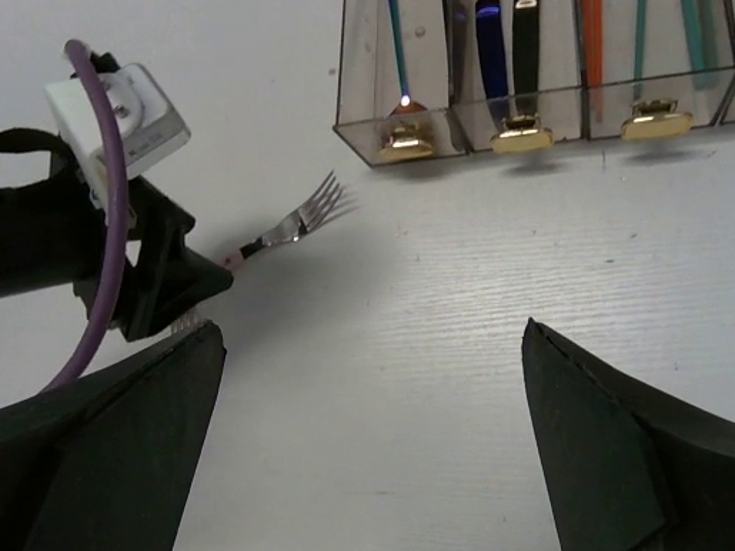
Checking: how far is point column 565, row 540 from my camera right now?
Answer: I'd say 11.1 cm.
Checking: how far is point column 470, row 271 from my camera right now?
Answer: I'd say 37.8 cm.
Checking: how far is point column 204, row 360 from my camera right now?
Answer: I'd say 13.6 cm.
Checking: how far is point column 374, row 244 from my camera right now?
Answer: I'd say 40.9 cm.
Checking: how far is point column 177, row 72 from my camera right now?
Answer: I'd say 52.6 cm.
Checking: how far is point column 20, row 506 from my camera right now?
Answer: I'd say 7.1 cm.
